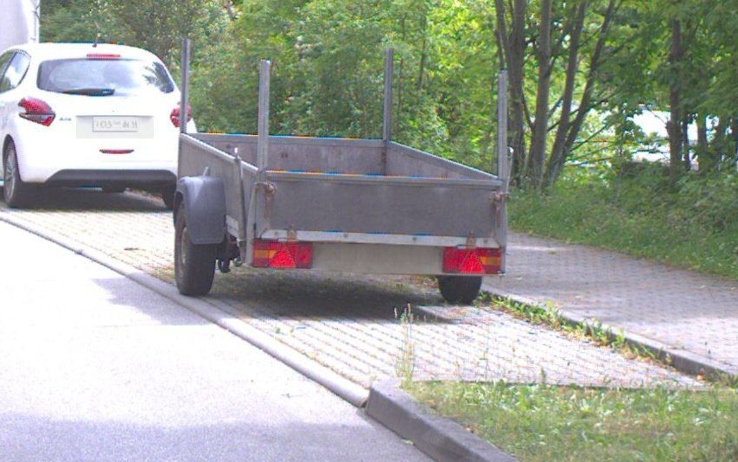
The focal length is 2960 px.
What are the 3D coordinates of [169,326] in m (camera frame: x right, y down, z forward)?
(-1.13, 0.54, 16.87)

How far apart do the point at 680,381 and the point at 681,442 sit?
3.07 meters

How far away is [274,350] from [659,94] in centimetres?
1155

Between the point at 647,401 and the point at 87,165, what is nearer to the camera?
the point at 647,401

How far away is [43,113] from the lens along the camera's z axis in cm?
2616

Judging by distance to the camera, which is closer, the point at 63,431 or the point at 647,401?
the point at 63,431

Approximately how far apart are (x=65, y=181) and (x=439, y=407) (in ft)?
45.9

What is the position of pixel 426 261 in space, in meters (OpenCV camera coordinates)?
(0.33, 0.18, 17.18)

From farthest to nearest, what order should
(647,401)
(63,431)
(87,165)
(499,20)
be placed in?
1. (499,20)
2. (87,165)
3. (647,401)
4. (63,431)

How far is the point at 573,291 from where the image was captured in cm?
1893

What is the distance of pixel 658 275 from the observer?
2032 cm

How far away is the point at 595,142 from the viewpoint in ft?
98.5

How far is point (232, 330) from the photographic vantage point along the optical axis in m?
16.6

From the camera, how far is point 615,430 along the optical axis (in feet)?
39.4

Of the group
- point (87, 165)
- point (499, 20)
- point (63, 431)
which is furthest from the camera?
point (499, 20)

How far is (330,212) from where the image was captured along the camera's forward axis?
55.6 ft

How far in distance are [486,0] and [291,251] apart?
56.4 feet

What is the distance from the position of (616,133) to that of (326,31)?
389cm

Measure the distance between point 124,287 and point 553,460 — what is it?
28.3 ft

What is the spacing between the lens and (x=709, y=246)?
71.4 ft

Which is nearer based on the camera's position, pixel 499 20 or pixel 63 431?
pixel 63 431

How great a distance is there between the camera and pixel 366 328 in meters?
16.9

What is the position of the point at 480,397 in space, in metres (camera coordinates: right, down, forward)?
(0.47, 0.70, 12.51)
